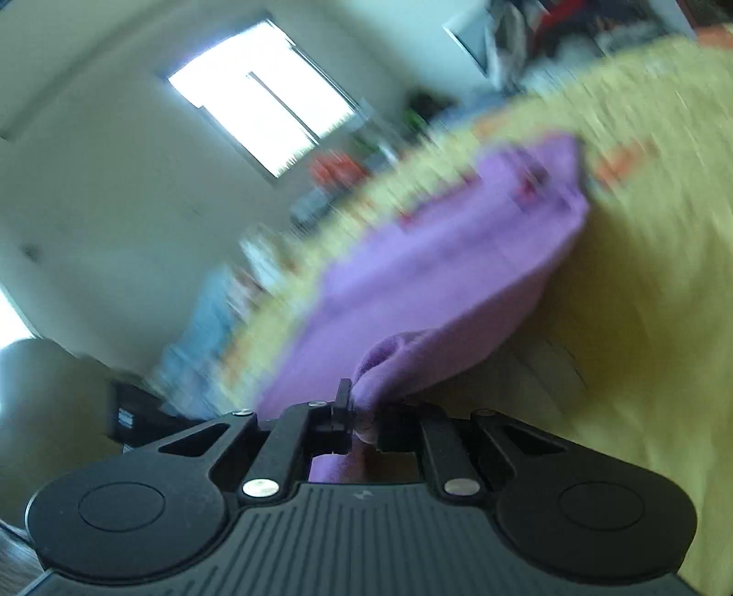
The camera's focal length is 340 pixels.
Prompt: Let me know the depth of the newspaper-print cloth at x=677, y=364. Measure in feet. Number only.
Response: not in the image

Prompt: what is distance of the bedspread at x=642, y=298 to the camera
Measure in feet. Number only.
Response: 0.5

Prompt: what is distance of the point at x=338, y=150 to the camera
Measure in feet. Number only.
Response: 8.5

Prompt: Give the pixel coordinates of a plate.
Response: no plate in this image

